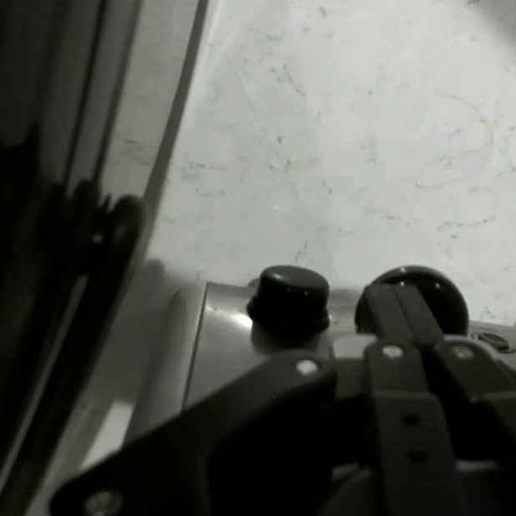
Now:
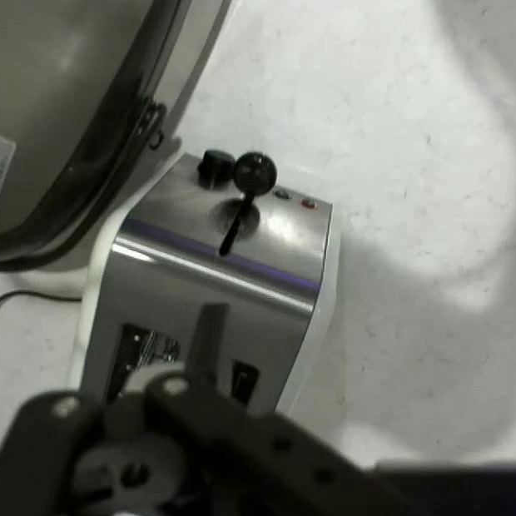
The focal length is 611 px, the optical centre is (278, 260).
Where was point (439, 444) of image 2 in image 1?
out of view
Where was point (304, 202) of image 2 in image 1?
[485, 342]
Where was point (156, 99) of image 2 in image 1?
[109, 179]
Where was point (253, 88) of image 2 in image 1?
[288, 129]
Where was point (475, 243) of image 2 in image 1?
out of view
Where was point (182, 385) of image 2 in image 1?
on the gripper
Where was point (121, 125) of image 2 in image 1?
[4, 294]
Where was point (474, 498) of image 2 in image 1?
on the gripper
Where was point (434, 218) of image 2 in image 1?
out of view
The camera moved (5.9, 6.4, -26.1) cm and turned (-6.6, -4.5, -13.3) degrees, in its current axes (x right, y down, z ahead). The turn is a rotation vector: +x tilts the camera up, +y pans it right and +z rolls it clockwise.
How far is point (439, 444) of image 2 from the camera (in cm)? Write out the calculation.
Same point in image 1: out of view, so can't triangulate
Depth by eye ≈ 63.3 cm
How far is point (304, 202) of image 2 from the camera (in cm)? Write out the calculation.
Same point in image 1: (485, 342)
Lens distortion: small
Corrected for the turn = (485, 342) rotated by (6.6, 4.5, 13.3) degrees = (520, 325)
Parallax in x = 520 − 304 = 216 px
Pixels from centre = 520 − 278 = 242 px
Depth = (focal length × move right − pixels from centre × move ahead) ÷ parallax = (611 × 5.9 − 242 × (-26.1)) ÷ 216 = (3604.9 − (-6316.2)) ÷ 216 = 9921.1 ÷ 216 = 45.9 cm
